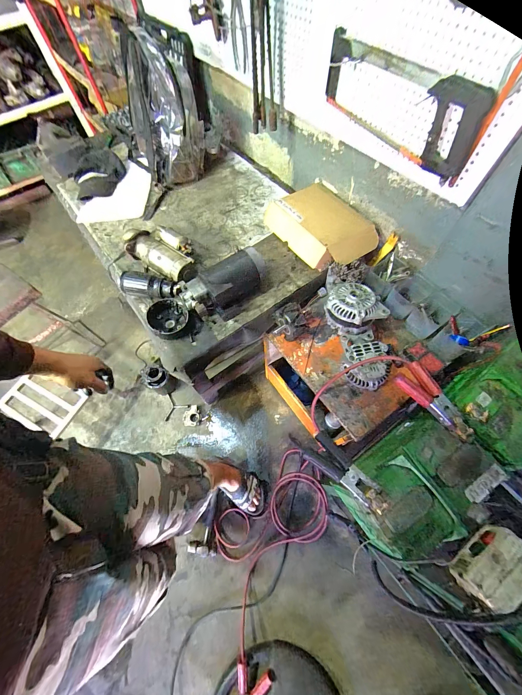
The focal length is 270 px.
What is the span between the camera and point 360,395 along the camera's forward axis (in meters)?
0.766

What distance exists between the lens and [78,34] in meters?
1.395

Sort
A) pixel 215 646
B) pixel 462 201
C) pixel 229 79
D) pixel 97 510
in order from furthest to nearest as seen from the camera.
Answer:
pixel 229 79
pixel 215 646
pixel 462 201
pixel 97 510

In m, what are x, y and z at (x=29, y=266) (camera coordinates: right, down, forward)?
(-1.421, -0.501, 1.642)

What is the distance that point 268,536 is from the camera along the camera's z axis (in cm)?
100.8

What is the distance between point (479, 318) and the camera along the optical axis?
74.2cm

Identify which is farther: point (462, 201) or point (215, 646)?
point (215, 646)

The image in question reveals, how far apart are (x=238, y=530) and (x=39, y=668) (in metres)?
0.792

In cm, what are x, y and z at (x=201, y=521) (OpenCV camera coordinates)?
(-22.8, 66.6, 102.2)

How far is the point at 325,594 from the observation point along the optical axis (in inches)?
37.21

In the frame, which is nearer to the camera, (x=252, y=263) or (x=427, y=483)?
(x=427, y=483)

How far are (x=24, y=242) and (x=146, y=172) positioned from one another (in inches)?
48.25

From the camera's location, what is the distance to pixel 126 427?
1.236 meters

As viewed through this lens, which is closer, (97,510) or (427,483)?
(97,510)

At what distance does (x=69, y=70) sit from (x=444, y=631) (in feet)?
9.567

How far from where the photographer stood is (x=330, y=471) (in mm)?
554

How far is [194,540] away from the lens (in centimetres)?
101.0

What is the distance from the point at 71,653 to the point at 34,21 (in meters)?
2.584

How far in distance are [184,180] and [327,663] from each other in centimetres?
177.5

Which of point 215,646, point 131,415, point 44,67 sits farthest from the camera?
point 44,67

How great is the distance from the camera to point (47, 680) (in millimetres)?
314

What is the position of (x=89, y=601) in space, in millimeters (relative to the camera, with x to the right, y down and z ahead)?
(-229, 338, 356)

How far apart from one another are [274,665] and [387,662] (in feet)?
1.198
